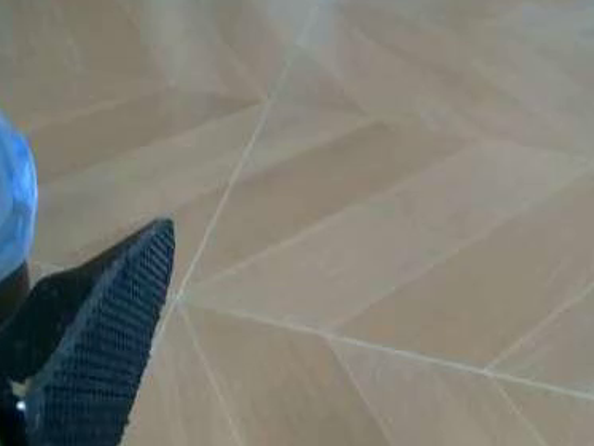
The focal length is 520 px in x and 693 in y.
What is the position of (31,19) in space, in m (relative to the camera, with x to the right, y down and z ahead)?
(-0.602, -0.346, 1.224)

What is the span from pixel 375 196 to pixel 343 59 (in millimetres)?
357

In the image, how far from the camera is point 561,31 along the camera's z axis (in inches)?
45.57

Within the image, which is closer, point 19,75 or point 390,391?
point 390,391

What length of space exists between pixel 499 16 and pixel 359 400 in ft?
2.993

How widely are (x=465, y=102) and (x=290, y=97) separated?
33.8cm

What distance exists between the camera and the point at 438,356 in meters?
0.624

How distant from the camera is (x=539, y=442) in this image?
0.549 meters

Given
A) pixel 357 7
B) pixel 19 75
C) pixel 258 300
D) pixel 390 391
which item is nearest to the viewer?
pixel 390 391

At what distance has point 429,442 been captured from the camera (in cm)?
55.6

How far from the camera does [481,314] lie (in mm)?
659

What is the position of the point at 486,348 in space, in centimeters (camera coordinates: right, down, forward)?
(23.8, 11.7, 62.8)

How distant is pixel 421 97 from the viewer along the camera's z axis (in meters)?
0.989

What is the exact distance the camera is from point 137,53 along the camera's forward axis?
3.663ft

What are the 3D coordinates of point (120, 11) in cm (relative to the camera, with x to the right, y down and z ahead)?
(-41.0, -36.9, 124.4)

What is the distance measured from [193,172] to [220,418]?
36.6 cm

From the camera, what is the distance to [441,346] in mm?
633

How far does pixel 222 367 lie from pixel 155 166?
0.347 m

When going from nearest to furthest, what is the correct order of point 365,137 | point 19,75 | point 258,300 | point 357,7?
point 258,300 → point 365,137 → point 19,75 → point 357,7

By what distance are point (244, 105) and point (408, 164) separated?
1.064ft

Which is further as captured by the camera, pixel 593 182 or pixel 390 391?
pixel 593 182

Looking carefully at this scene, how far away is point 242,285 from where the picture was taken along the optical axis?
0.706 metres

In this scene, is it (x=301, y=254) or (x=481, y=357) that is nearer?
(x=481, y=357)
